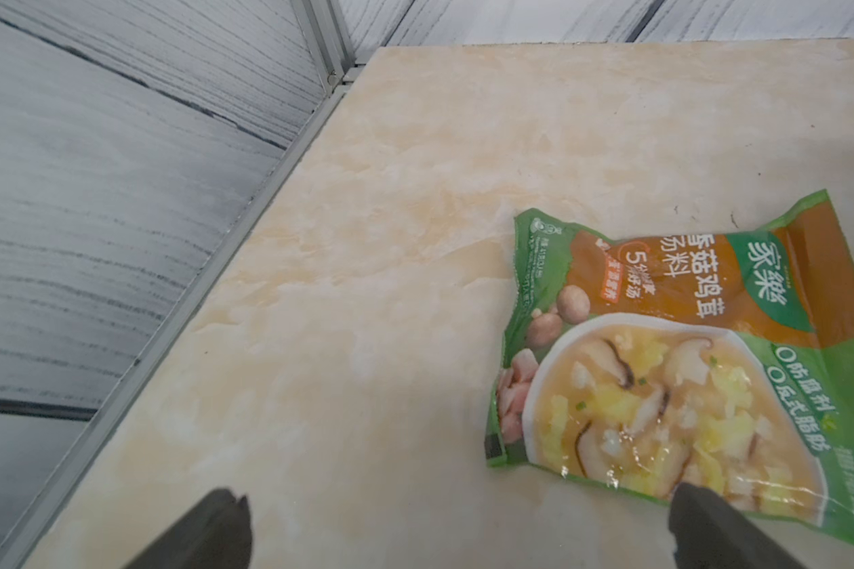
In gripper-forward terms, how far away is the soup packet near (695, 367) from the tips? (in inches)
About 2.9 in
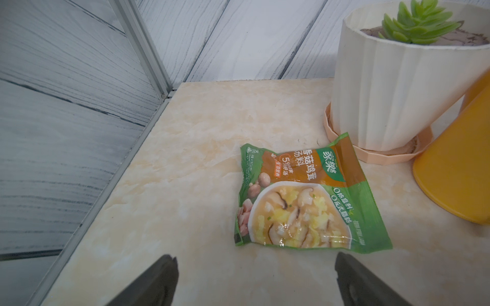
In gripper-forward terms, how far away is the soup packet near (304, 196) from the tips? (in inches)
About 3.5 in
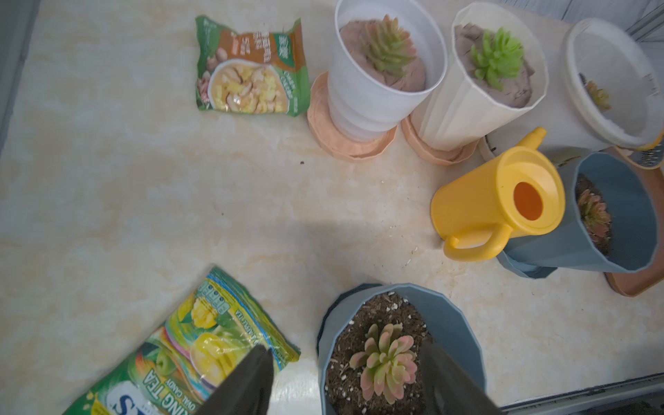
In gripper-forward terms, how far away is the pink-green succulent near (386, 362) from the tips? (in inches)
About 2.9 in
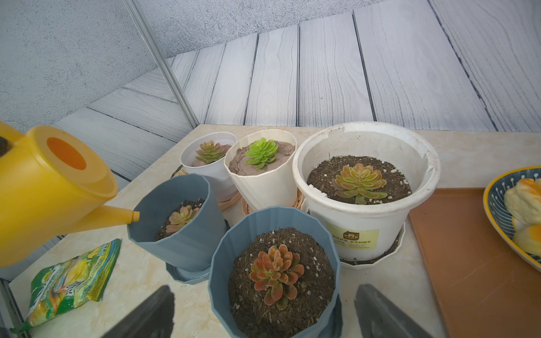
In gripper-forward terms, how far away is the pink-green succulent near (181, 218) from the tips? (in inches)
About 7.7 in
